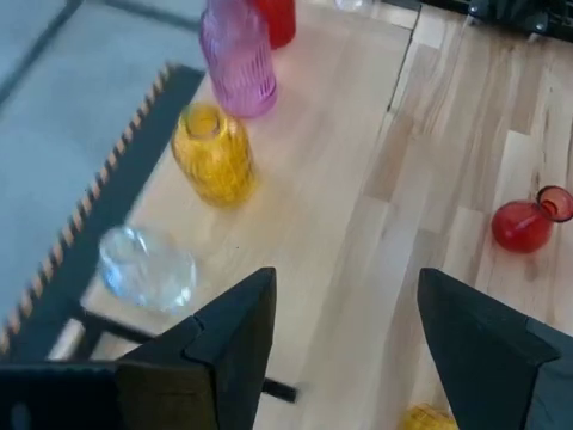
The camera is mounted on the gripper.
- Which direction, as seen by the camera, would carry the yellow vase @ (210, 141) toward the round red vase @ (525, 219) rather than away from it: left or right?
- right
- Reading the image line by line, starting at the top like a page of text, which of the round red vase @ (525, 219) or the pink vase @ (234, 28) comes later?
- the round red vase
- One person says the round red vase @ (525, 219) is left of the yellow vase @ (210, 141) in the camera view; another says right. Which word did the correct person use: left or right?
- right
